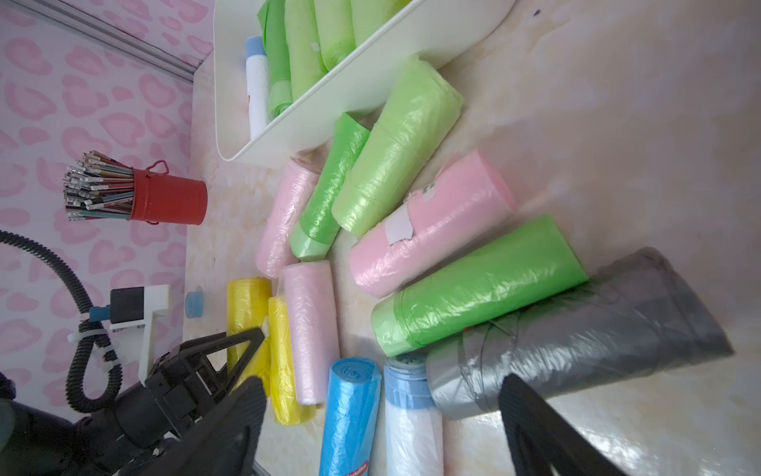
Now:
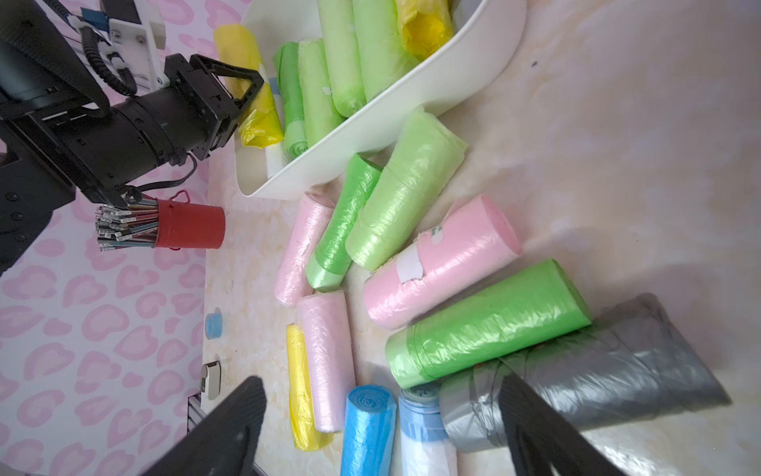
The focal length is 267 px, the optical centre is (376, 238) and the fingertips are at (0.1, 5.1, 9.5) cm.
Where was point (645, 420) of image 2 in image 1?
[642, 375]
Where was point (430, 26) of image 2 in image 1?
out of view
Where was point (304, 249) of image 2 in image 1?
[289, 217]
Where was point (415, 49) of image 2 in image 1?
out of view
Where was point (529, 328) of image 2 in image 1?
[524, 285]
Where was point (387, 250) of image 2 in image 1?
[375, 214]
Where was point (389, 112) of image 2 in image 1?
[379, 60]
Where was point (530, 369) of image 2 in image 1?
[523, 329]
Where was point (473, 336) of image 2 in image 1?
[464, 297]
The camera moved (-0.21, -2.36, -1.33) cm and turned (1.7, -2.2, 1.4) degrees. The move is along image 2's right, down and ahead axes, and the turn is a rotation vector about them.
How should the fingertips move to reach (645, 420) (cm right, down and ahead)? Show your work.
Same point in image 1: (642, 375)
Lens distortion: small, but non-square pixels can throw off triangulation
Depth ≈ 13.5 cm
Right of the camera ≈ 13.6 cm
Down from the camera ≈ 8.6 cm
Offset = (right, down, depth) - fingertips = (13.6, 8.6, 13.5) - (0.1, 5.1, 9.5) = (13.5, 3.5, 4.0) cm
Would closing now pinch that exact spot? no
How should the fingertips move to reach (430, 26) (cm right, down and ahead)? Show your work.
Same point in image 1: out of view, so can't triangulate
Depth ≈ 21.6 cm
Right of the camera ≈ 4.4 cm
Down from the camera ≈ -16.0 cm
Offset = (right, down, depth) - fingertips = (4.4, -16.0, 21.6) - (0.1, 5.1, 9.5) = (4.3, -21.1, 12.1) cm
Would closing now pinch that exact spot? no
